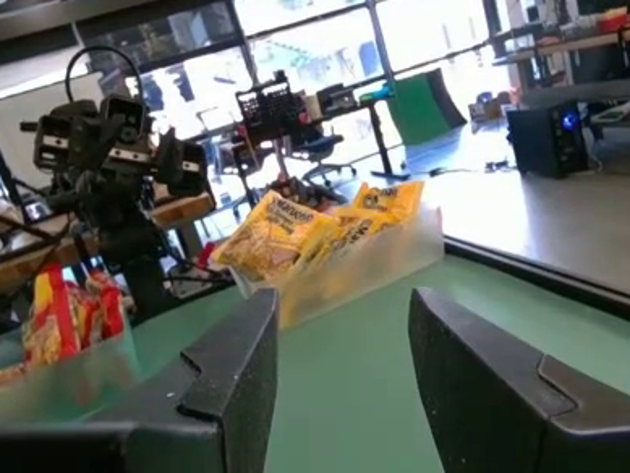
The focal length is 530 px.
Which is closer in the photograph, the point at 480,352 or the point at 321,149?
the point at 480,352

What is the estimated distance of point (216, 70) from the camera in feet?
14.866

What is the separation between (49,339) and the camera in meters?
0.550

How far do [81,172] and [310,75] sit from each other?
4464mm

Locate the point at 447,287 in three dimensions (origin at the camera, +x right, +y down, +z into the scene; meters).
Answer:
(0.146, 0.056, 0.580)

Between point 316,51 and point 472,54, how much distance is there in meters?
1.462

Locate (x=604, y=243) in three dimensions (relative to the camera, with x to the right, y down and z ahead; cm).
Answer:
(133.6, 3.3, 242.4)

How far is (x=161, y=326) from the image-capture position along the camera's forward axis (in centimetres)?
72.7

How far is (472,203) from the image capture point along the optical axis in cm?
359.2

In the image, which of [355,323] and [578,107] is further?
[578,107]

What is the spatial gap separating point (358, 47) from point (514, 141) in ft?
6.171

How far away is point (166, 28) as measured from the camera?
4376 mm

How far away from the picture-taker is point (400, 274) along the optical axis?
0.644m

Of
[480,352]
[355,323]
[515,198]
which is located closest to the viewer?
[480,352]

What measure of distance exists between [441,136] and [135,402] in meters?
5.137

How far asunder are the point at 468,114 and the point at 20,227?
4.078m

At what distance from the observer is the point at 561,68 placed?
3.650 meters

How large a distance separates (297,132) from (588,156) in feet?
6.814

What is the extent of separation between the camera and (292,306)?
0.599m

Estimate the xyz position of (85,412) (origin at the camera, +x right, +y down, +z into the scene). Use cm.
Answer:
(-24.4, 18.6, 55.6)

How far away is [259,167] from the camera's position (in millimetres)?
4128

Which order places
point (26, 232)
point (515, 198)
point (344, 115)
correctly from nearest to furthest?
point (26, 232) → point (515, 198) → point (344, 115)

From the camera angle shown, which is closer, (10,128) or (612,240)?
(612,240)
